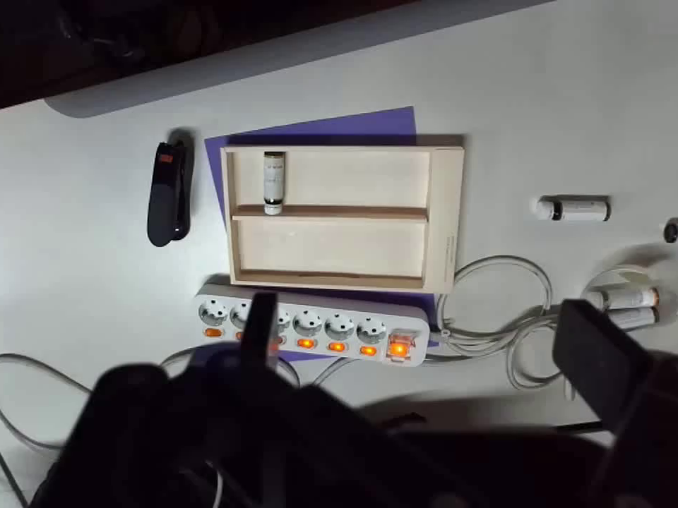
What's the z-distance of point 34,73 from the camera (mm)? Tell me briefly.
The depth is 1231 mm.
How far away does point 549,358 sit from the point where this was shot (mm)? Tell me briefly.
It's 721 mm away.
If I'm looking through this camera, how far away is point 260,430 (mm)? Tell me briefly.
It's roughly 95 mm from the lens.
Along the viewing direction, how far away is point 253,374 (mm)? Tell me briefly.
About 110 mm from the camera.
what's the real distance point 570,266 to point 260,430
Use mm. Tell me briefly.
roughly 654 mm
